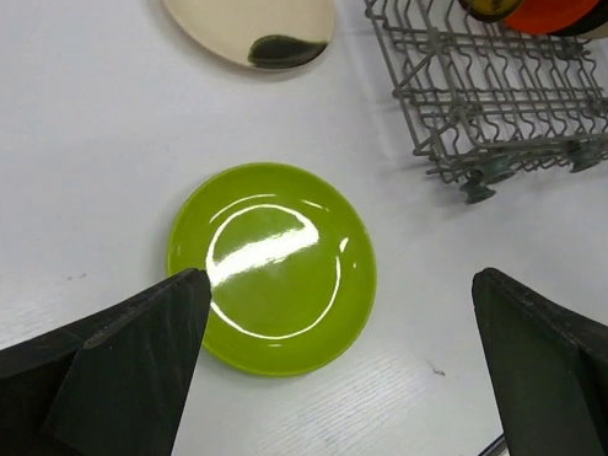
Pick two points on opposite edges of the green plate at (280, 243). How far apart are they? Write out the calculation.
Actual span ≈ 15.0 cm
Edges: (228, 170), (322, 365)
Span in pixels = √((322 − 228)² + (365 − 170)²) = 216 px
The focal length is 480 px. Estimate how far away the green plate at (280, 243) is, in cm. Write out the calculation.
Distance from the camera = focal length × actual span / span in pixels = 480 × 15.0 / 216 = 33.3 cm
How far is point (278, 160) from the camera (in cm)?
37.2
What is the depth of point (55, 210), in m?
0.288
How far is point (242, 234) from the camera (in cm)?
33.6
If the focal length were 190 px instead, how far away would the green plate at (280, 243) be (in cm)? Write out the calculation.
Distance from the camera = focal length × actual span / span in pixels = 190 × 15.0 / 216 = 13.2 cm
